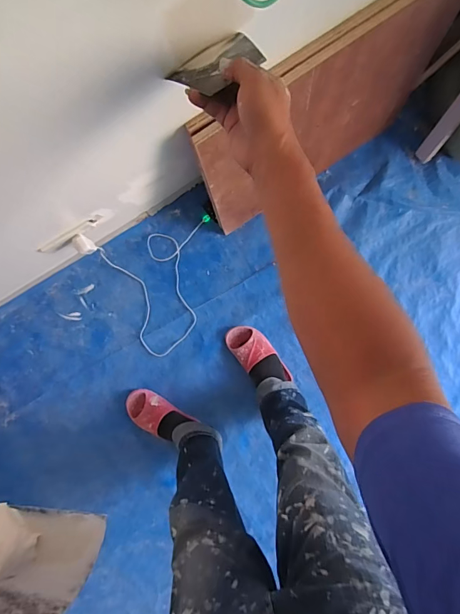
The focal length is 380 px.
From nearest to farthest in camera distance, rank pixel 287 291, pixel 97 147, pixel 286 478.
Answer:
pixel 287 291, pixel 97 147, pixel 286 478

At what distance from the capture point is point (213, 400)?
1.207m

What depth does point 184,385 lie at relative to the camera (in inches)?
46.99

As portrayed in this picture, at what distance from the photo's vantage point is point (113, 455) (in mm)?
1199

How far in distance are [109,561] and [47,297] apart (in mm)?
912

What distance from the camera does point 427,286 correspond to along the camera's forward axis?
1.196 metres

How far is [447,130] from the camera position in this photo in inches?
40.53

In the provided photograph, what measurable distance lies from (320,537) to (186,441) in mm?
567

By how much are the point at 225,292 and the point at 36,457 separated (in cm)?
77.8

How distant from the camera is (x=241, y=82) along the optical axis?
38.6cm

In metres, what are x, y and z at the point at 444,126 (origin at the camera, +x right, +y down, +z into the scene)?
(0.589, -0.494, 1.032)

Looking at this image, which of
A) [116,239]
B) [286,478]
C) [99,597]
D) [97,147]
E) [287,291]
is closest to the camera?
[287,291]

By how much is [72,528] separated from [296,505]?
19.51 inches

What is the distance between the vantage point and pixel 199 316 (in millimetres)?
1168

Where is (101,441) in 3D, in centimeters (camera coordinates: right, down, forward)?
(-40.9, 42.5, 119.0)

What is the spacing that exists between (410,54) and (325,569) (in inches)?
38.85

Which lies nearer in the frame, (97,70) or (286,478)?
(97,70)

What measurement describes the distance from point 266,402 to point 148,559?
707 millimetres

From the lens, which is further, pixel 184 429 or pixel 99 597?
pixel 99 597

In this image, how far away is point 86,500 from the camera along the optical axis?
47.75 inches

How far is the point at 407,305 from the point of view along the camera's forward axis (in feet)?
3.965

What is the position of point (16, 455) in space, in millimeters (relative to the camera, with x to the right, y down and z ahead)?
(-659, 459, 1159)

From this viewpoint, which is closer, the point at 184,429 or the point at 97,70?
the point at 97,70
